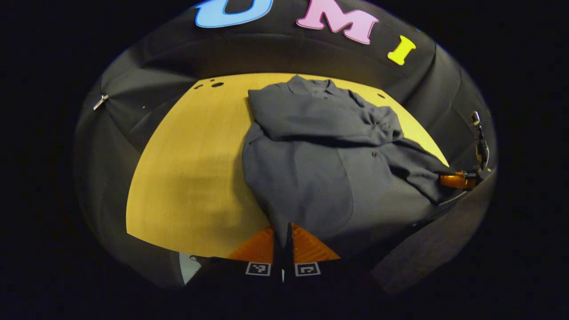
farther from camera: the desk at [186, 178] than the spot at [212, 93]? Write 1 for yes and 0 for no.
0
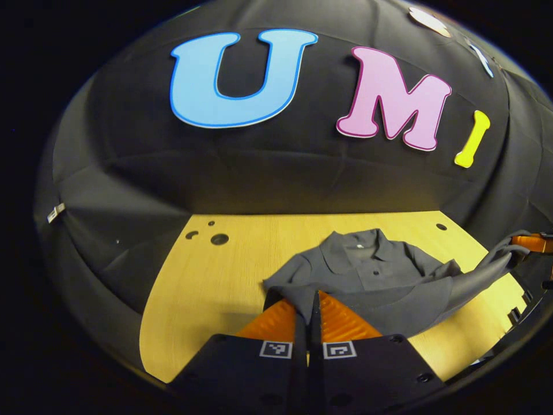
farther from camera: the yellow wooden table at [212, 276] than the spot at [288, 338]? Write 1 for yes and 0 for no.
1
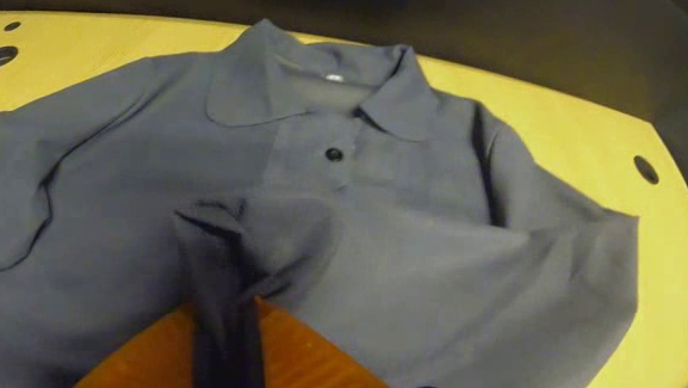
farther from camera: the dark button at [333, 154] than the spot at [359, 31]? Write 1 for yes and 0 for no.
0
